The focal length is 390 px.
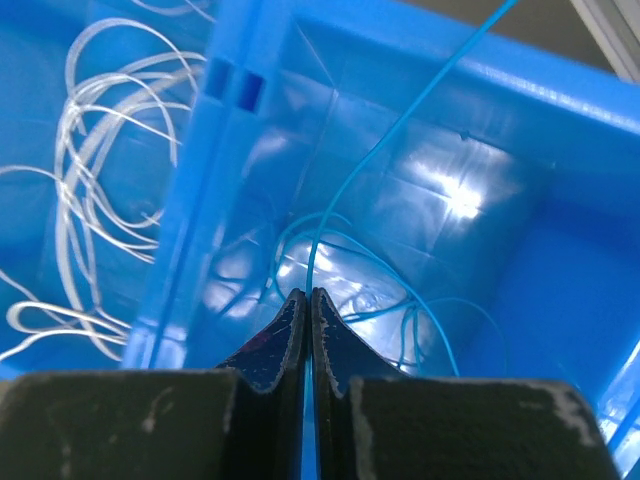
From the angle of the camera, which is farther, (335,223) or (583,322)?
(335,223)

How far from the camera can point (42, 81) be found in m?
0.215

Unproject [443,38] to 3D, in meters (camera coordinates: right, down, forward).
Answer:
(0.034, -0.056, 0.106)

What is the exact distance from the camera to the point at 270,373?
7.4 centimetres

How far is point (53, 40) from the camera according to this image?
0.692 feet

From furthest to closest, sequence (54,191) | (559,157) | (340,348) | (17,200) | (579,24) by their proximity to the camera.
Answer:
(54,191)
(17,200)
(579,24)
(559,157)
(340,348)

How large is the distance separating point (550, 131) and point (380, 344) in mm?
154

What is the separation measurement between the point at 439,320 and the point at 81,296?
9.26 inches

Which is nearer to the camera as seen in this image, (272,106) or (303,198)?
(272,106)

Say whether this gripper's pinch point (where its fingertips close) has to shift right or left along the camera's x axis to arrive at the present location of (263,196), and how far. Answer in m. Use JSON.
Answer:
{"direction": "left", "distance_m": 0.019}

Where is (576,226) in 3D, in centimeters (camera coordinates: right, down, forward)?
(11.3, -0.7, 17.1)

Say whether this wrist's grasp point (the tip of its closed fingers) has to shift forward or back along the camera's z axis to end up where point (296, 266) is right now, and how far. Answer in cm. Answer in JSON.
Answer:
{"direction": "forward", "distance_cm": 9.0}

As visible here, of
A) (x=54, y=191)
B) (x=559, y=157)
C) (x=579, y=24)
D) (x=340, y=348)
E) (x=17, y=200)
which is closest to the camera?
(x=340, y=348)

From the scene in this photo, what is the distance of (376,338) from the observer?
243mm

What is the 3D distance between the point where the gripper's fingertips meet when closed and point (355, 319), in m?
0.100

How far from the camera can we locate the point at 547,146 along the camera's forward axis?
0.161 m

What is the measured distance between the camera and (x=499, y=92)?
0.115 m

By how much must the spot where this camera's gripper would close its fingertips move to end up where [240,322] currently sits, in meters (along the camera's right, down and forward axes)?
(-0.039, 0.023, 0.064)

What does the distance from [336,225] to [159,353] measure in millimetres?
124

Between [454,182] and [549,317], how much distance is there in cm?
8.7

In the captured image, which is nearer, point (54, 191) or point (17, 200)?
point (17, 200)

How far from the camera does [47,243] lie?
0.257m

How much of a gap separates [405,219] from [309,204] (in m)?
0.056

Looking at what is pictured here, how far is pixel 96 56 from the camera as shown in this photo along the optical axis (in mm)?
226

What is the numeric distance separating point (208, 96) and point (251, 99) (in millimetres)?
13

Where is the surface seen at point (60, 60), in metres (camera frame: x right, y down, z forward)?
(-0.147, -0.104, 0.220)

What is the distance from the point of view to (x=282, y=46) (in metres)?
0.113
